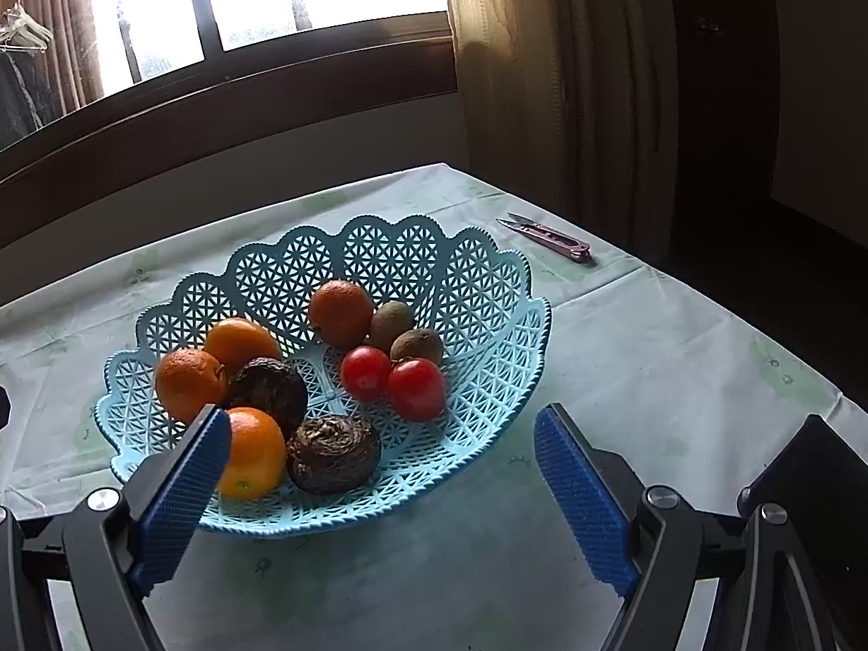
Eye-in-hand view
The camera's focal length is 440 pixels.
If the orange-yellow fruit @ [256, 464] slid sideways at a constant speed, which way, left or right, would get it out of the photo sooner?
Left.

If every pixel's x is replaced by image width minus x, does the red tomato @ [417, 387] then sit to the left or right of the orange-yellow fruit @ [256, 464]?
Left.

